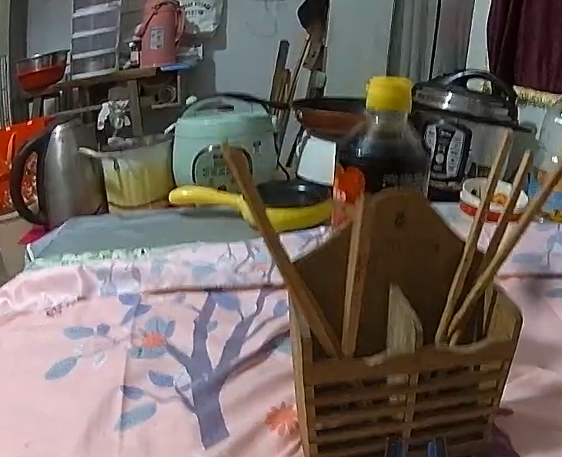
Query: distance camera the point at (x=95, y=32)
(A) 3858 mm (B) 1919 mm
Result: B
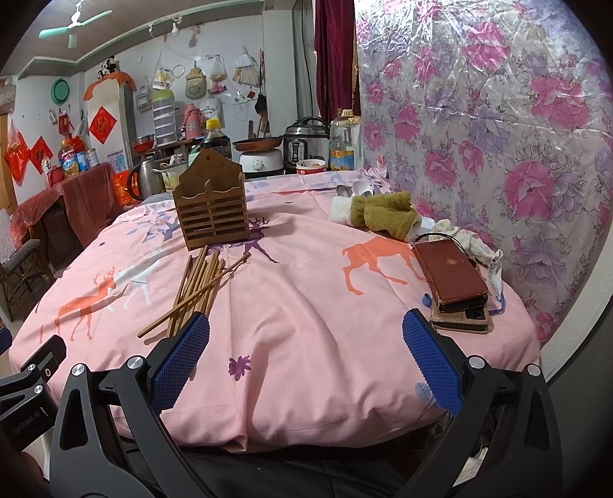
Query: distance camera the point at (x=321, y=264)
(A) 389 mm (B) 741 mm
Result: A
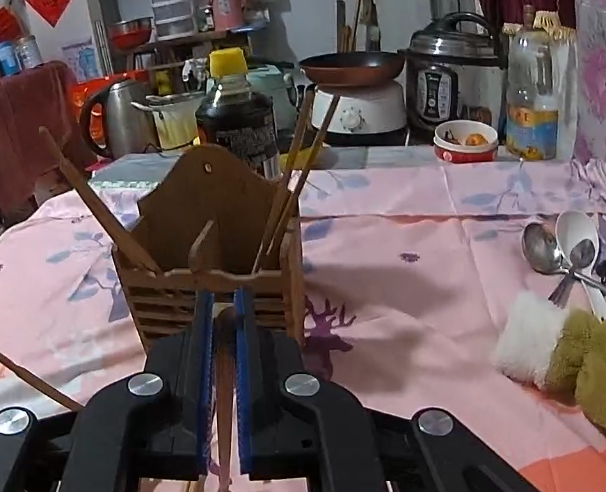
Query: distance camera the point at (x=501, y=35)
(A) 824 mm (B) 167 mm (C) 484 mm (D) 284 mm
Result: A
